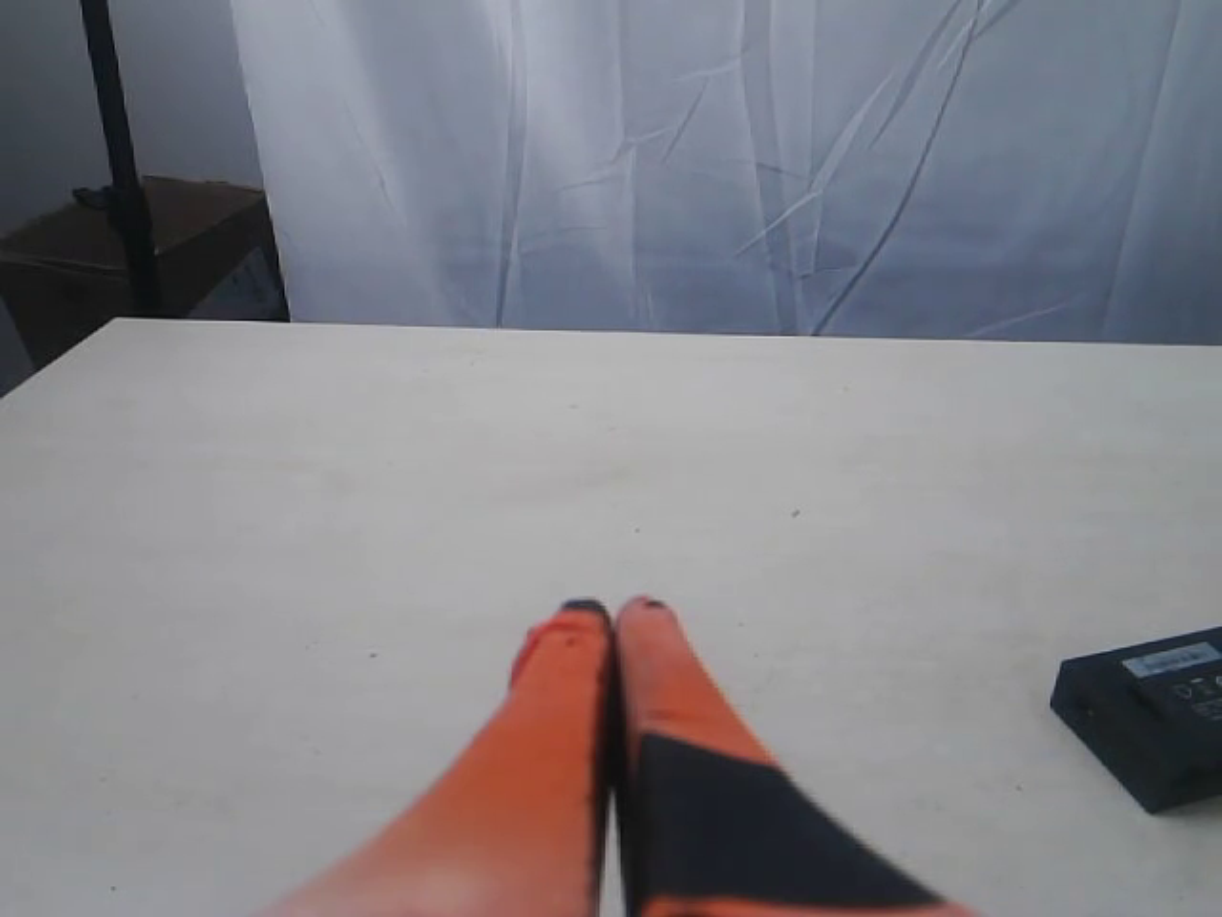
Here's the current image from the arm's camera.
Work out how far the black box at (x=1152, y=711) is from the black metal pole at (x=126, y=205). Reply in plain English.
Estimated: 77.5 centimetres.
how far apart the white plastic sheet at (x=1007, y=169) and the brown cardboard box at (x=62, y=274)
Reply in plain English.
About 79.4 centimetres, straight-line.
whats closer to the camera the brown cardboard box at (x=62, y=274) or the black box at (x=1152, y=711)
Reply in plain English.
That's the black box.
